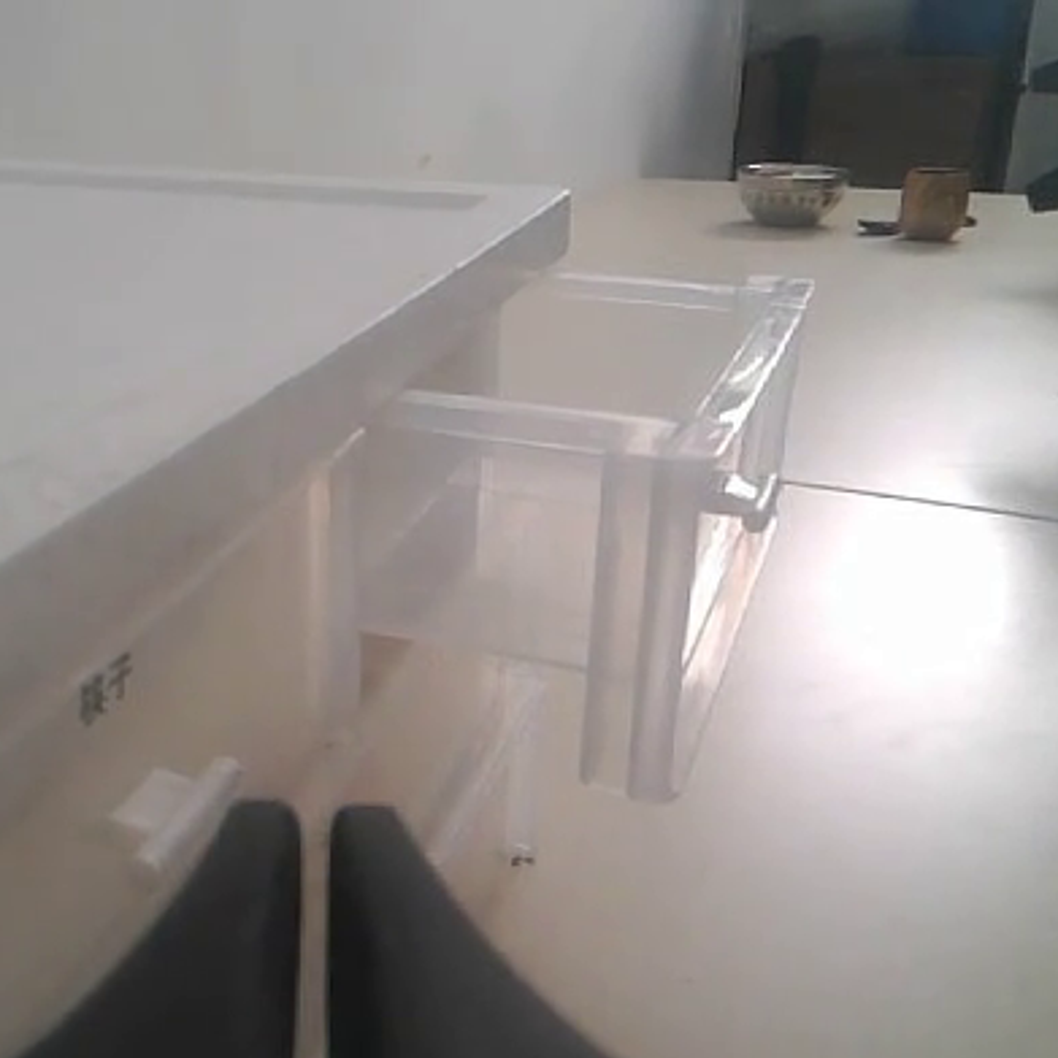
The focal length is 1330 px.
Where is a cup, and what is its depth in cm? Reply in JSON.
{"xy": [934, 204], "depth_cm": 169.3}
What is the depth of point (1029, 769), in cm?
54.5
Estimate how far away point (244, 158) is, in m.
0.971
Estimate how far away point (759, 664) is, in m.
0.635
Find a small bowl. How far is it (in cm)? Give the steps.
Pixel: (791, 190)
Edges: (740, 196), (842, 196)
Span in pixels = 842 − 740 = 102 px
Actual span ≈ 13.1 cm
Depth = focal length × actual span ÷ span in pixels = 1330 × 13.1 ÷ 102 = 170.8 cm
